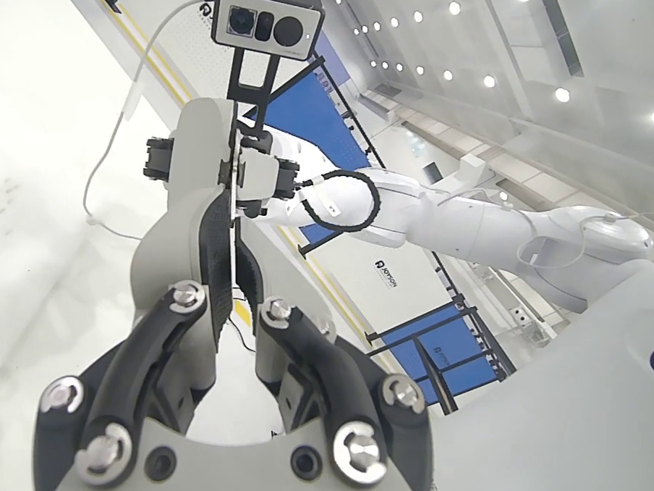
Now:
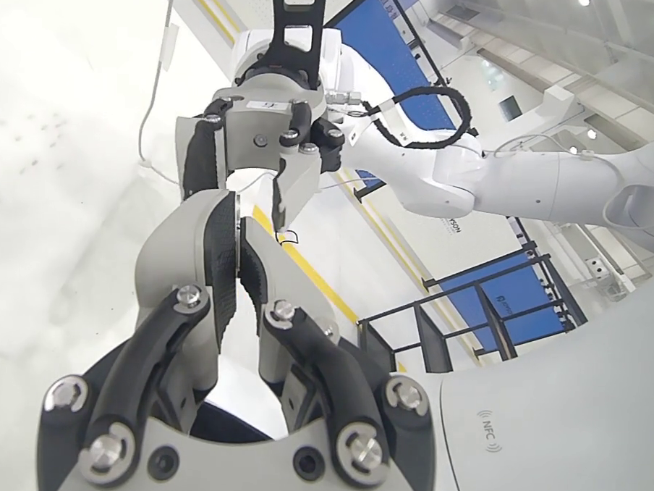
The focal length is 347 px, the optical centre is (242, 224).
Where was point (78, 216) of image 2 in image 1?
[24, 284]
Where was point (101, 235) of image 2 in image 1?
[48, 304]
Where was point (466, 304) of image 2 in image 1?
[406, 357]
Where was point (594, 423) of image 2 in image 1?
[526, 472]
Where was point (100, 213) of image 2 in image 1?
[48, 281]
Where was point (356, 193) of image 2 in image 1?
[300, 250]
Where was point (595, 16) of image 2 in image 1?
[499, 95]
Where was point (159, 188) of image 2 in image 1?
[108, 256]
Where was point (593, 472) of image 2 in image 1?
out of view
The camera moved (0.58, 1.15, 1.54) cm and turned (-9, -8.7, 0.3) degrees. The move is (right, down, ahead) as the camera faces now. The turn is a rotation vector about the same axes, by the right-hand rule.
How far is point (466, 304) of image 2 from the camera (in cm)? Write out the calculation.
In image 1: (406, 357)
Lens distortion: small
With the camera's turn undone = (406, 357) rotated by (9, 8.7, -0.3) degrees = (467, 305)
Shift in x = 467 - 466 = 1 px, too small to triangulate
Estimated depth: about 367.5 cm
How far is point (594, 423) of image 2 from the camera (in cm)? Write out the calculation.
In image 1: (526, 472)
Lens distortion: too large to triangulate
Estimated depth: about 26.2 cm
